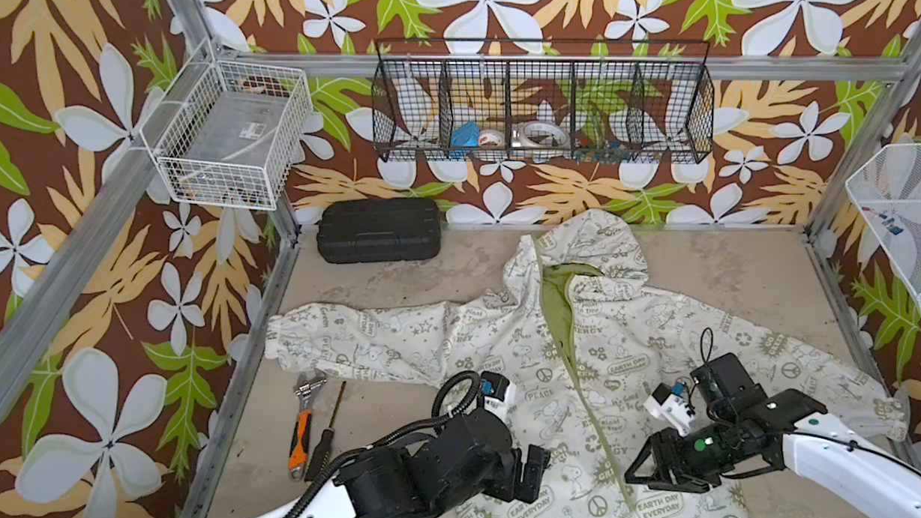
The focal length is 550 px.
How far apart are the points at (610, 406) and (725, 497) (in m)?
0.225
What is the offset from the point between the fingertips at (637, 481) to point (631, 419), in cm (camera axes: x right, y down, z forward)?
1.8, -5.6, 13.8
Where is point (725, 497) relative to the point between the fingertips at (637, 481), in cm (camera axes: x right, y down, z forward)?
14.7, 4.5, 5.6
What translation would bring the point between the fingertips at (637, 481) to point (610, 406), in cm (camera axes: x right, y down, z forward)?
-1.6, -7.3, 15.8
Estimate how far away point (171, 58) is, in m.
0.856
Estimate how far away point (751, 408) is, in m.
0.626
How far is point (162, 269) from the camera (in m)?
0.835
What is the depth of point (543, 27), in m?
0.916
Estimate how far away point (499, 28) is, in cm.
91.6
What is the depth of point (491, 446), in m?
0.552
